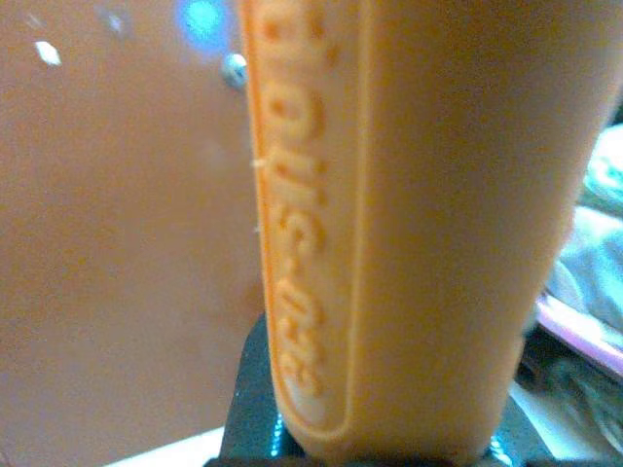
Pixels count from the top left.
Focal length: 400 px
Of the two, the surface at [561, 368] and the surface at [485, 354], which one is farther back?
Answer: The surface at [561, 368]
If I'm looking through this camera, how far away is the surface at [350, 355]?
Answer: 6.1 cm
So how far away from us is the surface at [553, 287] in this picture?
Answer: 86.1 cm
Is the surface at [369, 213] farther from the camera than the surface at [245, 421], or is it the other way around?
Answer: The surface at [245, 421]
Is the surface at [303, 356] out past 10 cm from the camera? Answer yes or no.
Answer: No
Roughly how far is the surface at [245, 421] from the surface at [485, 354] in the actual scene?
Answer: 4.3 cm
